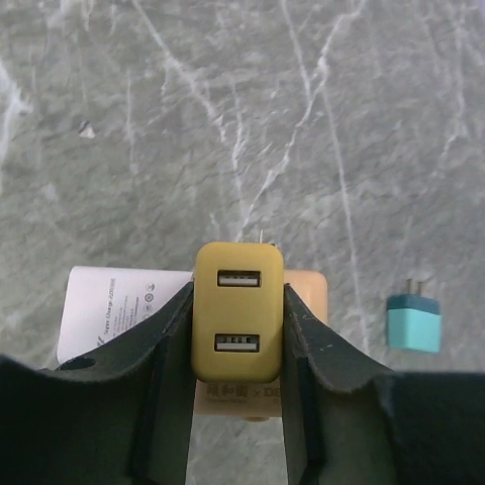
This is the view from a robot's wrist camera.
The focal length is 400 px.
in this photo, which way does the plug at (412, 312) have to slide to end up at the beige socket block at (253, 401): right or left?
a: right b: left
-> b: left
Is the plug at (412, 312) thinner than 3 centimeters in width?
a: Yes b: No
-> b: No
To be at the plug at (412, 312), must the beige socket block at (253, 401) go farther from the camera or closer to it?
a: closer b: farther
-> b: farther
